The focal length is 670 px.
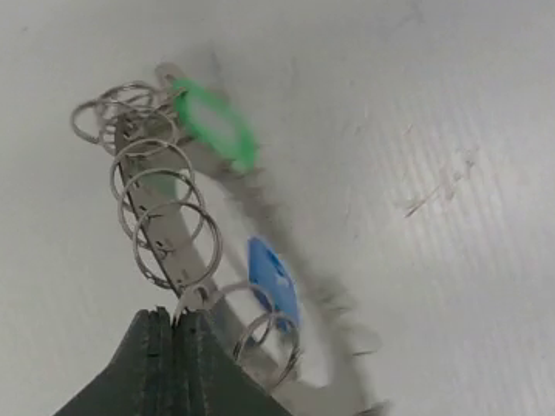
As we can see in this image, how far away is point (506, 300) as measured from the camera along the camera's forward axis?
0.313 meters

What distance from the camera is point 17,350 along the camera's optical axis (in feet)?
1.105

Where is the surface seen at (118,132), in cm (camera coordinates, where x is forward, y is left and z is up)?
(31.3, 7.6, 3.6)

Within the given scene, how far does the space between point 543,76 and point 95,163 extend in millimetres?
204

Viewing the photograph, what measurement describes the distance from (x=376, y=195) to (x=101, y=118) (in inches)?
5.32

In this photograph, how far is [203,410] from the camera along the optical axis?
0.085 metres

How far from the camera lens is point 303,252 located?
318mm

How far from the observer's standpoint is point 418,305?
317 mm

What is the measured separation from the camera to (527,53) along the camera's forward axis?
0.985ft

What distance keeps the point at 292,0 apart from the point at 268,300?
0.137 metres

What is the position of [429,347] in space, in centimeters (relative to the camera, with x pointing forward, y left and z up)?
(31.9, -6.9, -6.5)

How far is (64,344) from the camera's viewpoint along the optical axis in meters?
0.334

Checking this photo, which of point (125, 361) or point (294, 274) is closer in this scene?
point (125, 361)

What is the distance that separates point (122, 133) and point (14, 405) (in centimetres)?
16.0

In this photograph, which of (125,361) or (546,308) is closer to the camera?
(125,361)

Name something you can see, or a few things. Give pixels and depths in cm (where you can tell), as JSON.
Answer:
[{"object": "green tag", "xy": [215, 124], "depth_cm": 31.4}, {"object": "keyring", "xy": [189, 243]}, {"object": "blue tag", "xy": [272, 283], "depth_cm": 31.8}]

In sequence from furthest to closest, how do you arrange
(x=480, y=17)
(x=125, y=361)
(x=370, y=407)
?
(x=370, y=407)
(x=480, y=17)
(x=125, y=361)

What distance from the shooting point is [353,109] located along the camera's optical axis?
1.013 feet
